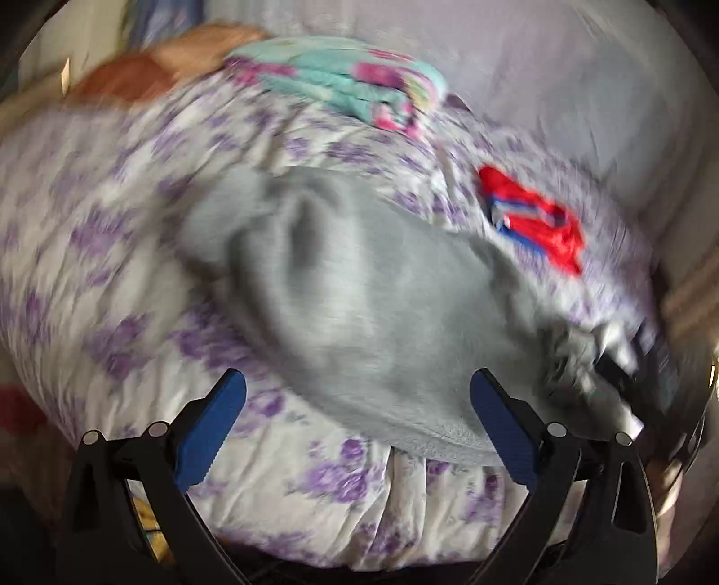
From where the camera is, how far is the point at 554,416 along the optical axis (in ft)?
0.641

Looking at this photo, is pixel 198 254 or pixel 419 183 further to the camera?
pixel 419 183

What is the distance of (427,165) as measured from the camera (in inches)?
15.25

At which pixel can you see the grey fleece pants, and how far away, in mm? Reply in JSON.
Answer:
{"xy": [360, 288], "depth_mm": 169}

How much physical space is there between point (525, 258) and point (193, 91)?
62.4cm

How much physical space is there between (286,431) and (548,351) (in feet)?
0.857

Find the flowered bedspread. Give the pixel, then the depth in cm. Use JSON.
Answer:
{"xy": [315, 486], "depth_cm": 12.5}

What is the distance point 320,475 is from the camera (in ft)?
0.424

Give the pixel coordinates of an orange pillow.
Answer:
(153, 68)

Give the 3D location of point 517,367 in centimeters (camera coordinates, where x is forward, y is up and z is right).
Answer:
(21.7, -6.5, 14.7)

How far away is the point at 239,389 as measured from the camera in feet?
0.323

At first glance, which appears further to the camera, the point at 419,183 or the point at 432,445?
the point at 419,183

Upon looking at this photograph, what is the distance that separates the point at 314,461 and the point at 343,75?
0.548 meters

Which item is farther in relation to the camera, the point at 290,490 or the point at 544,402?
the point at 544,402

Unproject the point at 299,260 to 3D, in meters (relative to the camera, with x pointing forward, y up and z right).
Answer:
(0.147, 0.019, -0.031)

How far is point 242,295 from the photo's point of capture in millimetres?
132

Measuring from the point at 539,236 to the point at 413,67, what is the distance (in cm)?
47.7

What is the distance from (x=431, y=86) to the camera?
1.478 ft

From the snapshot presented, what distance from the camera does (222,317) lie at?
0.522 ft

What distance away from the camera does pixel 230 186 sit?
0.146 meters
